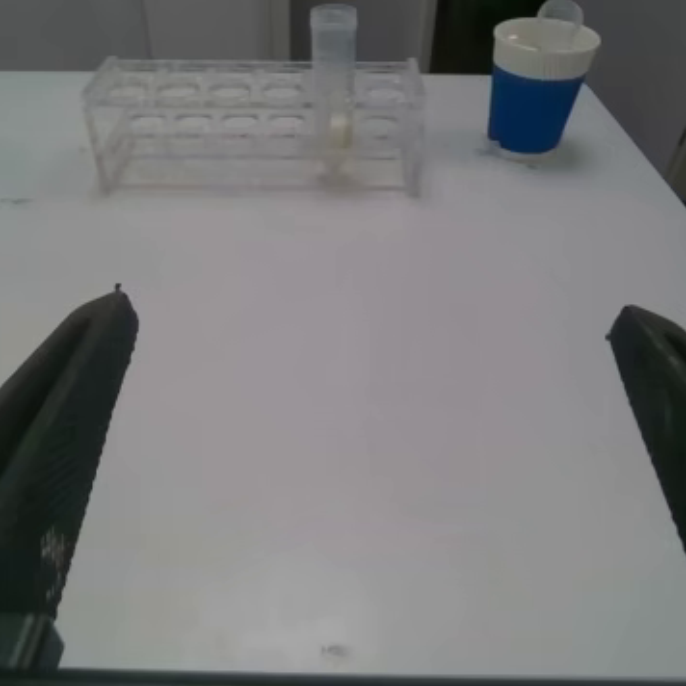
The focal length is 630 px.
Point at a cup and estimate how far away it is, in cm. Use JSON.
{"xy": [546, 49], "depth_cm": 48.3}
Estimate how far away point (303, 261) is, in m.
0.408
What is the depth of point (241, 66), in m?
0.482
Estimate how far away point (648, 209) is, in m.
0.457
